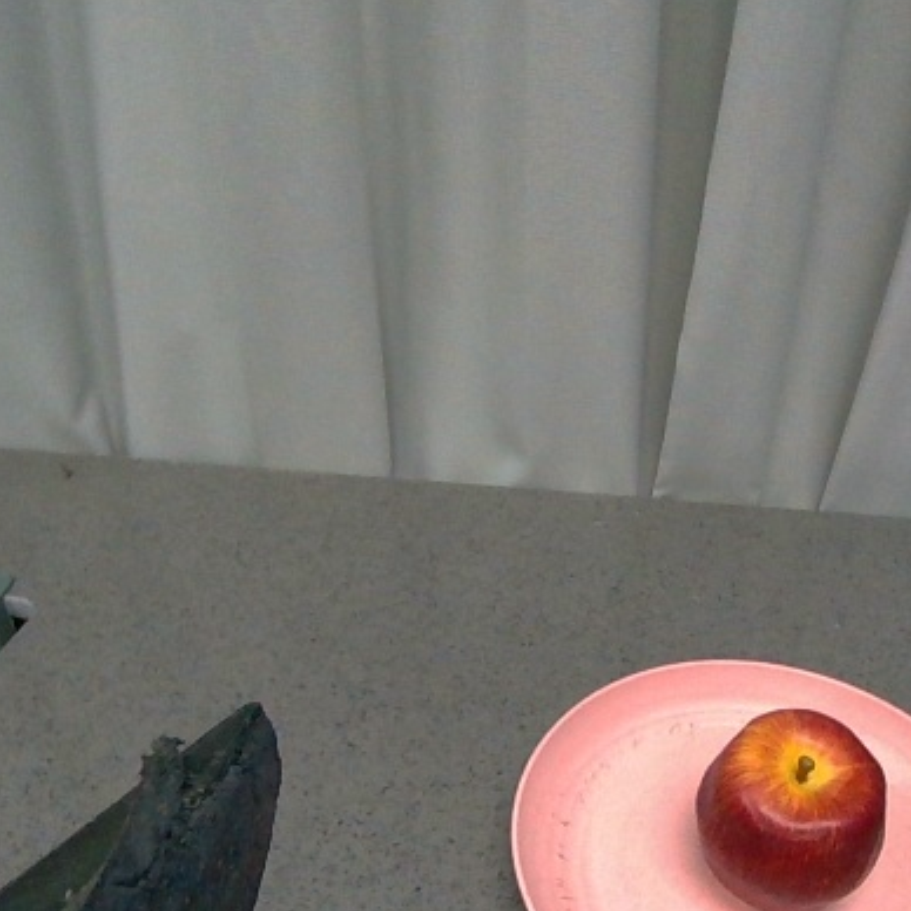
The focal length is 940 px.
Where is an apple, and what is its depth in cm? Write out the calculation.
Location: (790, 806)
Opposite edges: (723, 885), (862, 745)
Size in the image = sqrt((862 - 723)^2 + (885 - 745)^2) = 197 px
Actual size: about 8.1 cm
Distance from the camera = focal length * actual size / size in the image = 940 * 8.1 / 197 = 38.6 cm
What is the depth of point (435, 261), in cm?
63.6
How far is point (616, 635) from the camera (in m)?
0.57
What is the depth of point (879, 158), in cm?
58.2
